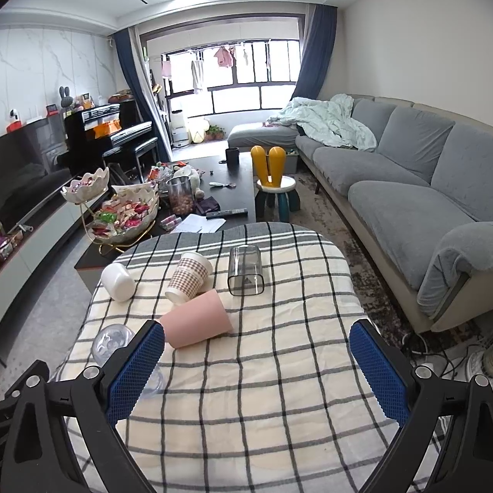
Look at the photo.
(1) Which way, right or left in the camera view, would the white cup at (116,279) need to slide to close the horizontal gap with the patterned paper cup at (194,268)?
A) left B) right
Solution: B)
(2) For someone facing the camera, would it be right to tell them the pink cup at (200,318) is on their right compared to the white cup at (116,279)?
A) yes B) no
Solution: B)
